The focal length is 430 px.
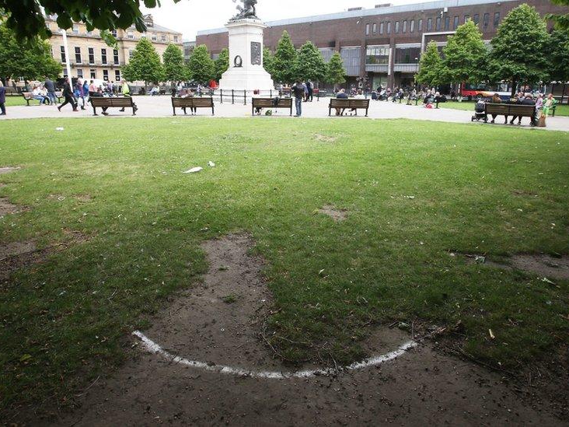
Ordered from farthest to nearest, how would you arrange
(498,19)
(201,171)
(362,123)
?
1. (498,19)
2. (362,123)
3. (201,171)

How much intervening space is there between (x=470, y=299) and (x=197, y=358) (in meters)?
2.71

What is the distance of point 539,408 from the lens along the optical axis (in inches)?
117

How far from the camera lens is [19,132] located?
15.6 meters

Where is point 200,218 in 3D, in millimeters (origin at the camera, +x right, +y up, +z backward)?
(-1278, -70, -6514)

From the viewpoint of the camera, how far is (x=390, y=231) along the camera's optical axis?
598cm

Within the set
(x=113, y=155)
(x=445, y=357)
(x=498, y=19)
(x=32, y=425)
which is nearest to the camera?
(x=32, y=425)

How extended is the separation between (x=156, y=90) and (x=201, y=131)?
53.3m

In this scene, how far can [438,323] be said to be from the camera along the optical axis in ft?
12.8

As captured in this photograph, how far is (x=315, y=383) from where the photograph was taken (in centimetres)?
320

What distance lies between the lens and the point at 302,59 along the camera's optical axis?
2797 inches

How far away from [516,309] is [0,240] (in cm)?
624

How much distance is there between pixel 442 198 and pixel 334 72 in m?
76.5

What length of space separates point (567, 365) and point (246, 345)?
2585mm

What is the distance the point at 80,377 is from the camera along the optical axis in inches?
126

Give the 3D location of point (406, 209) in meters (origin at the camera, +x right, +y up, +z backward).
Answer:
(1.98, 0.06, -6.92)

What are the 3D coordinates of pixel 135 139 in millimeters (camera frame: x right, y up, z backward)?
(-4841, 2405, -13982)

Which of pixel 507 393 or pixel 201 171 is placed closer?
pixel 507 393

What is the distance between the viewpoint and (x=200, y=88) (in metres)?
57.5

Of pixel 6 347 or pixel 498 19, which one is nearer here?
pixel 6 347

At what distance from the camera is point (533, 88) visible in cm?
5973

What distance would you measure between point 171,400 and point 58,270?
2643 millimetres

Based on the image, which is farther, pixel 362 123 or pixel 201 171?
pixel 362 123
